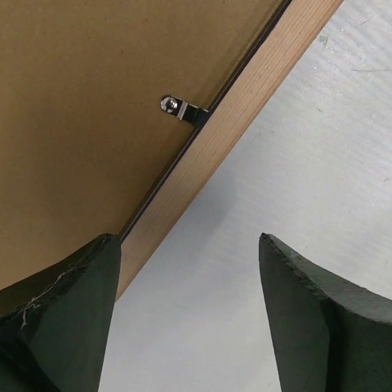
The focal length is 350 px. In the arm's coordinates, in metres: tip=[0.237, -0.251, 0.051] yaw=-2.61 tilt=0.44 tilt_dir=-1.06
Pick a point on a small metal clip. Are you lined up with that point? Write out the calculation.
Small metal clip: pixel (181, 110)
Spot straight below the gripper: (188, 208)
Error right in the image: about -0.004 m
Error up in the image: about 0.049 m
Image right, in the arm's axes = (cos(yaw), sin(yaw)) = (cos(-2.61), sin(-2.61)) = (-0.862, -0.507)
Image up, in the arm's axes = (-sin(yaw), cos(yaw)) = (0.507, -0.862)
Move = error right * image right + error up * image up = -0.004 * (-0.862, -0.507) + 0.049 * (0.507, -0.862) = (0.028, -0.040) m
Goal = tip + move = (0.237, -0.251) + (0.028, -0.040) = (0.265, -0.291) m
Length of the move = sqrt(0.028^2 + (-0.040)^2) = 0.049 m
Lined up (within 0.02 m)? 0.049 >= 0.02, so no
